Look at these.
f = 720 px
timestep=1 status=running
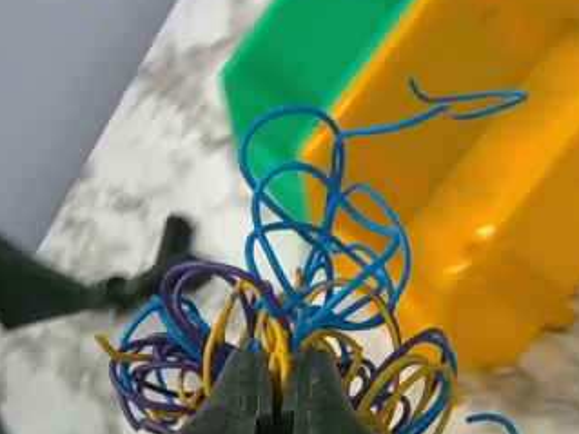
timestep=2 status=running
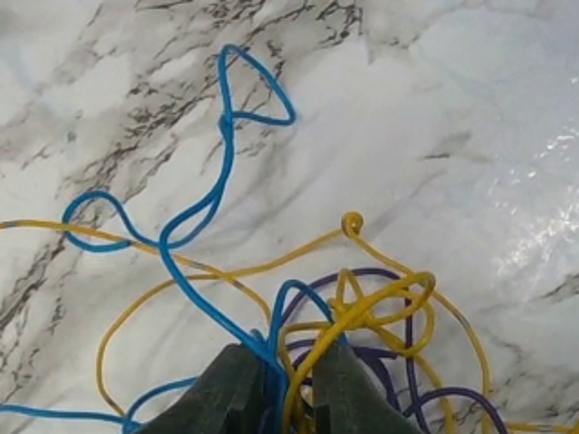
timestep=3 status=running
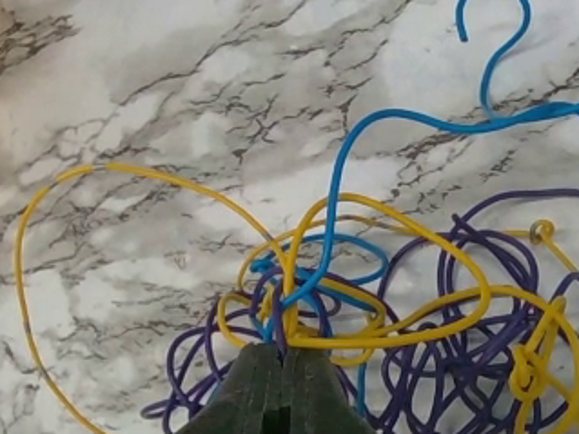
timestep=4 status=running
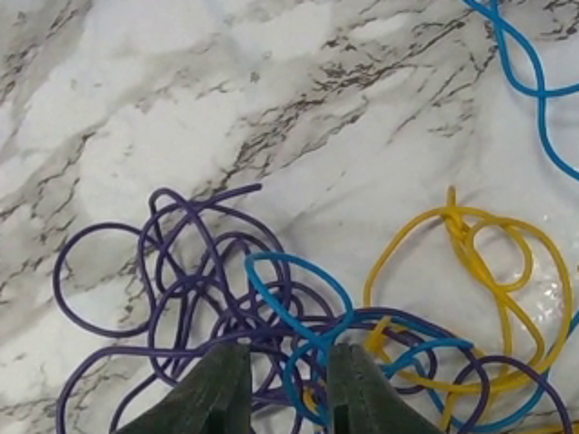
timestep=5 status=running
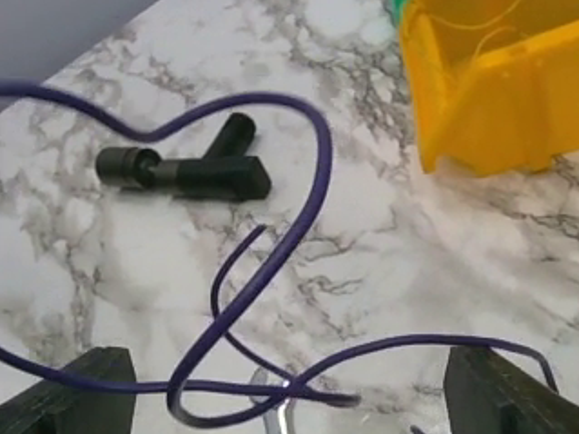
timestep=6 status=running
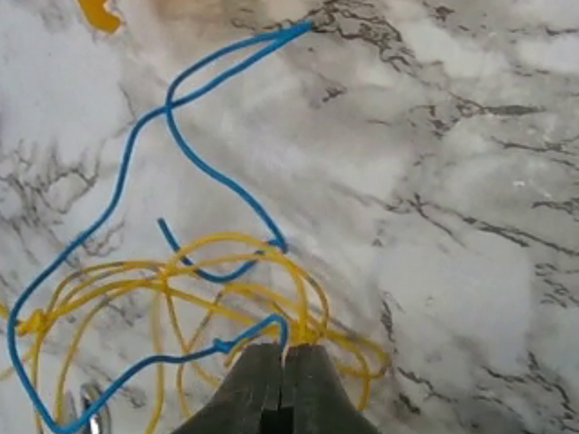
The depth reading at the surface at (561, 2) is 0.160 metres.
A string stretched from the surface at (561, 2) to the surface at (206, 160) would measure 0.113 metres.
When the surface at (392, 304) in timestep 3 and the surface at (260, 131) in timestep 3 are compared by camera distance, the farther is the surface at (260, 131) in timestep 3.
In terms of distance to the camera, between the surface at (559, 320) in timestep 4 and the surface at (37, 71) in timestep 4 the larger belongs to the surface at (37, 71) in timestep 4.
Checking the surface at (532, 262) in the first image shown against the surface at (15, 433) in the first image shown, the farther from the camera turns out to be the surface at (15, 433) in the first image shown.
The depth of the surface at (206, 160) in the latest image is 0.226 metres.
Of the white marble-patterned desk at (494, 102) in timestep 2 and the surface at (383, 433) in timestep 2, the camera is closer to the surface at (383, 433) in timestep 2.
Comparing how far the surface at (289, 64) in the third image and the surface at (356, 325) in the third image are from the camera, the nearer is the surface at (356, 325) in the third image.
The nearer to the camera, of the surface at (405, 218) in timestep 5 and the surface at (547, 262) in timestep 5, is the surface at (547, 262) in timestep 5.
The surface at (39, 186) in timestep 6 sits 0.282 metres from the camera.
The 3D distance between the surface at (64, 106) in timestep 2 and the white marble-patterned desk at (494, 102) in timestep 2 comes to 0.141 metres.
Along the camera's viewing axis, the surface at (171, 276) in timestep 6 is 0.228 metres out.
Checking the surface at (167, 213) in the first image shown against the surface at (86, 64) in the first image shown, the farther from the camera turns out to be the surface at (86, 64) in the first image shown.
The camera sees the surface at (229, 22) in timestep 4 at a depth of 0.242 metres.
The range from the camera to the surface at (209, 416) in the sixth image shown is 0.101 metres.
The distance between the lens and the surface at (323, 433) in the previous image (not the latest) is 0.312 metres.
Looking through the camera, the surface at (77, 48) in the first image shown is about 0.783 metres away.
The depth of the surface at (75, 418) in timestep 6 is 0.249 metres.
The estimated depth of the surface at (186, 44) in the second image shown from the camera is 0.234 metres.
